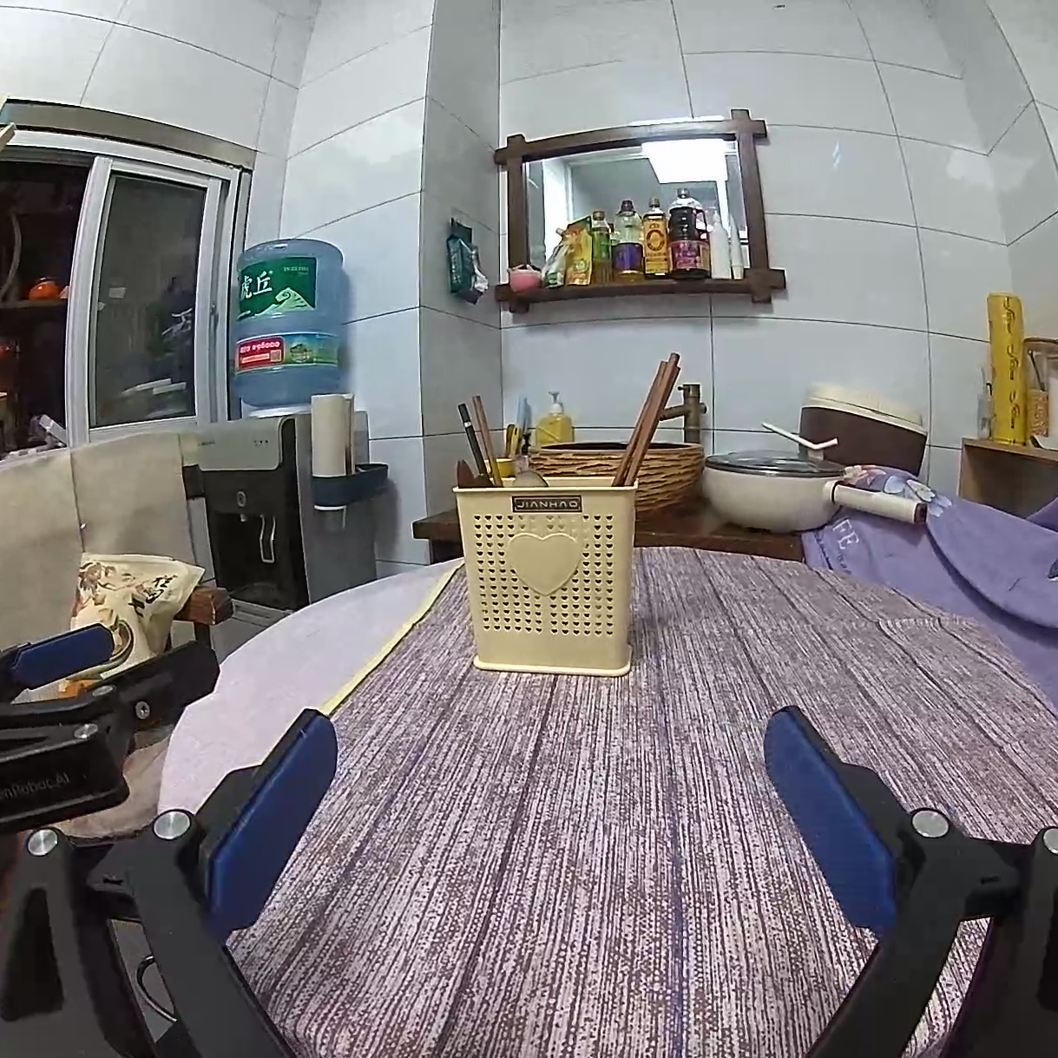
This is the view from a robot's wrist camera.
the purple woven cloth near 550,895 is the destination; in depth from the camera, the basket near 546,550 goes closer
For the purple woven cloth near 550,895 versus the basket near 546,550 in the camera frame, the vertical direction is down.
